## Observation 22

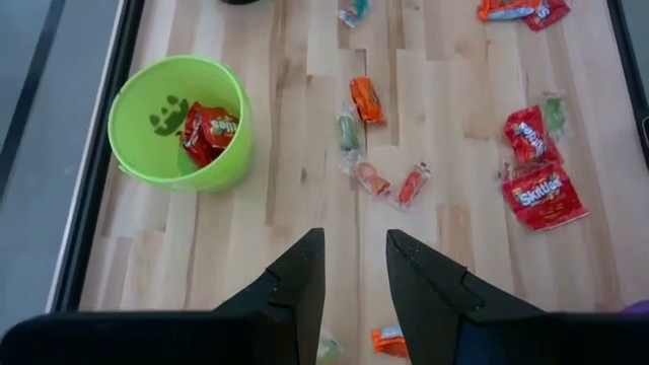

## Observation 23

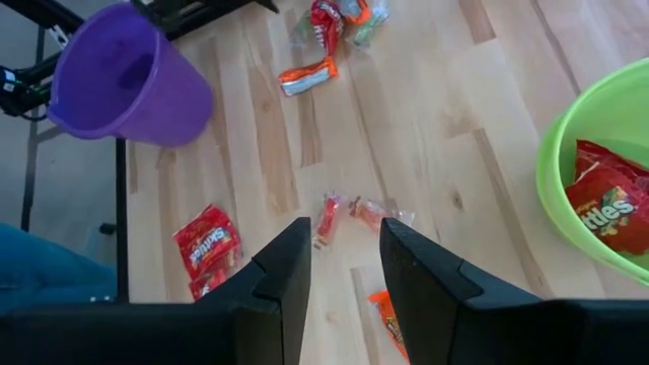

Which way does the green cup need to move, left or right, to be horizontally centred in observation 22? right
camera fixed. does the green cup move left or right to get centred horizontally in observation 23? left
